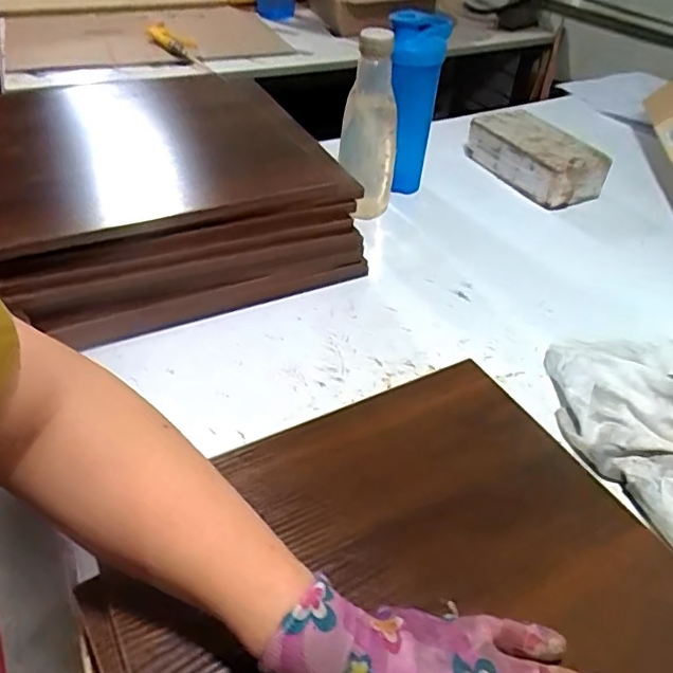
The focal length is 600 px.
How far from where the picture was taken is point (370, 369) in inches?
23.45

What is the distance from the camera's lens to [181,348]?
23.67 inches

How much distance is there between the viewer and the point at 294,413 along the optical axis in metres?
0.540

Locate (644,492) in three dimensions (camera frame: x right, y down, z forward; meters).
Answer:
(0.241, 0.122, 0.466)

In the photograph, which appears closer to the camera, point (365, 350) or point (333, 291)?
point (365, 350)

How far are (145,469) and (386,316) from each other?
1.324 ft

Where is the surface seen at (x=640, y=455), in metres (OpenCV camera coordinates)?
(0.250, 0.098, 0.490)

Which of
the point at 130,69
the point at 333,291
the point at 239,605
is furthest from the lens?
the point at 130,69

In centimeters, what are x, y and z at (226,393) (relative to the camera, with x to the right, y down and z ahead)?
(-10.3, 5.3, 55.8)

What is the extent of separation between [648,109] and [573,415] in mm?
800

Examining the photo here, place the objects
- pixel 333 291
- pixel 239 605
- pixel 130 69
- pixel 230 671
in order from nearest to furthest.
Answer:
pixel 239 605, pixel 230 671, pixel 333 291, pixel 130 69

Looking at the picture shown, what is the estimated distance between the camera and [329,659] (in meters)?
0.299

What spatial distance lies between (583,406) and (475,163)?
2.117ft

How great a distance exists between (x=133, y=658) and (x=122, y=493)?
10.9 centimetres

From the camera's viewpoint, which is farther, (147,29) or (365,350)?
(147,29)

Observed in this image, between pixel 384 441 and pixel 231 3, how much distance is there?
2396mm

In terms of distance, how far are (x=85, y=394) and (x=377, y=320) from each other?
1.311 feet

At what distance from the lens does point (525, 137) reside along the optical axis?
3.096 ft

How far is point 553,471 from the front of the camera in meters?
0.439

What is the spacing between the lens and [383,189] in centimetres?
83.7

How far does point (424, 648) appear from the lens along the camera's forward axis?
0.325 metres

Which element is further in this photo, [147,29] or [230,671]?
[147,29]

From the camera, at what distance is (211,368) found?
1.914ft
